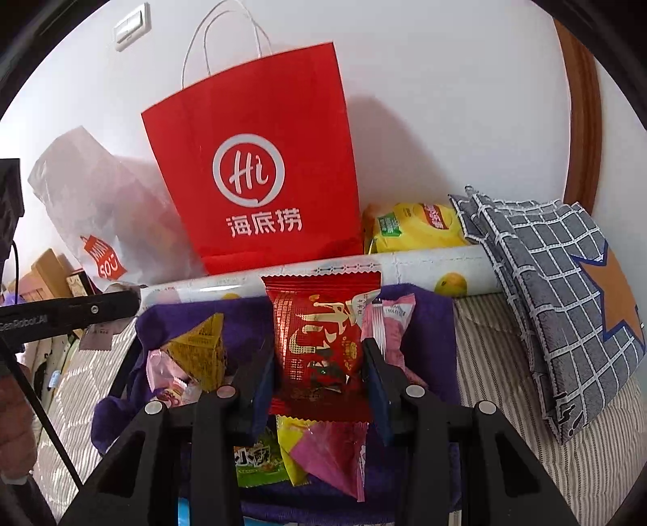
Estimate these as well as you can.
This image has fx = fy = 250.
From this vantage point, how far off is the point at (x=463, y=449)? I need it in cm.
6.1
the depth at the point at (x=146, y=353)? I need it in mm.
234
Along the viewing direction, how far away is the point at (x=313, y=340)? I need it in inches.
4.0
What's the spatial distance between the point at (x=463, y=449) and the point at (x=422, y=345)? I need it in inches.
5.4
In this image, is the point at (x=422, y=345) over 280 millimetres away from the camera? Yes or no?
no
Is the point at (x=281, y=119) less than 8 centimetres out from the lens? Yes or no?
no
